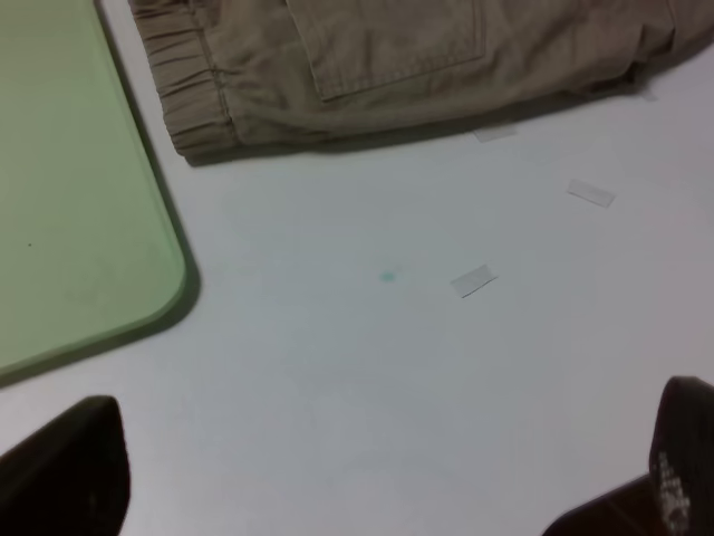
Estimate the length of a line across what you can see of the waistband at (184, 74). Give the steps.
Physical size ≈ 4.1 cm
Edge pixels: (156, 83), (214, 66)
Size in the image = √((214 − 156)² + (83 − 66)²) = 60 px
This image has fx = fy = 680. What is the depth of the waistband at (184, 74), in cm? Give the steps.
Distance = focal length × physical size ÷ size in the image = 680 × 4.1 ÷ 60 = 46.5 cm
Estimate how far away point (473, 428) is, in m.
0.373
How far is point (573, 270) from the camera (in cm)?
43.1
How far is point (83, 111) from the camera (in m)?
0.489
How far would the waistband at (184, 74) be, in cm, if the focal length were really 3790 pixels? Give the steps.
Distance = focal length × physical size ÷ size in the image = 3790 × 4.1 ÷ 60 = 259.0 cm
